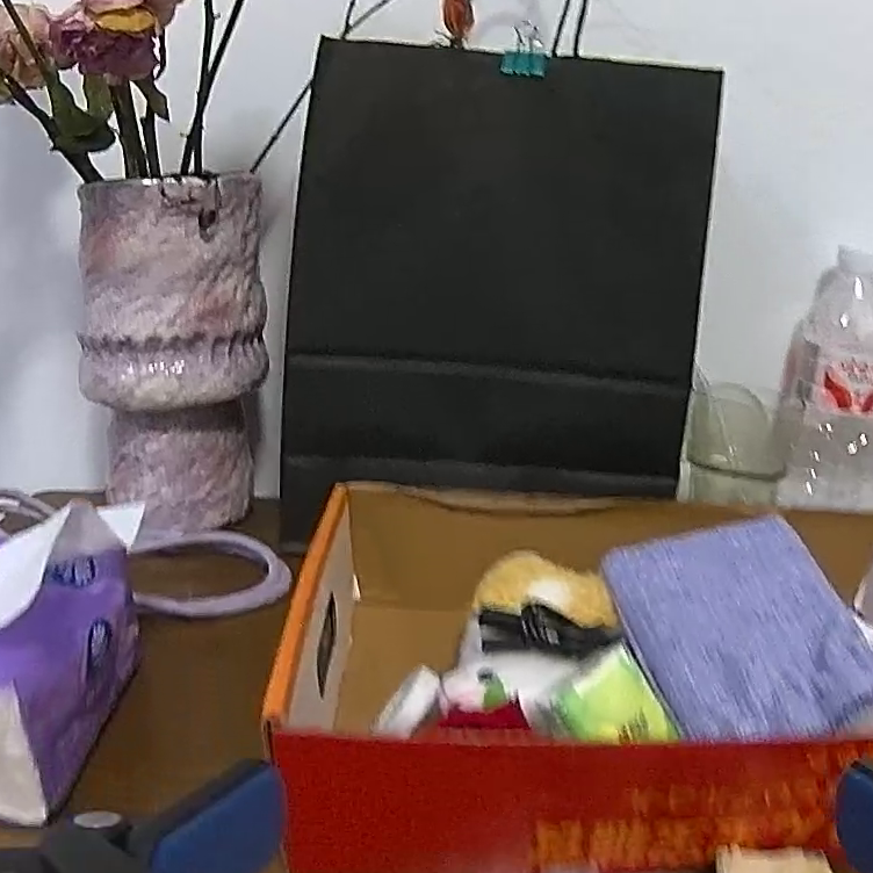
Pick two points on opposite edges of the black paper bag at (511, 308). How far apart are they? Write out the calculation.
Physical size ≈ 25.0 cm
Endpoints: (289, 288), (698, 325)
Apparent size = √((698 − 289)² + (325 − 288)²) = 411 px
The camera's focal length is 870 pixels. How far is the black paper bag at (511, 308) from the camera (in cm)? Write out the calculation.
Distance = focal length × physical size ÷ apparent size = 870 × 25.0 ÷ 411 = 52.9 cm
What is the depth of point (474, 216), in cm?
49.1
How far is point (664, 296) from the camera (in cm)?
50.8
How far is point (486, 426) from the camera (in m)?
0.535
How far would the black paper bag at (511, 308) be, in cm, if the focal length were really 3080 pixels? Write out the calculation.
Distance = focal length × physical size ÷ apparent size = 3080 × 25.0 ÷ 411 = 187.3 cm
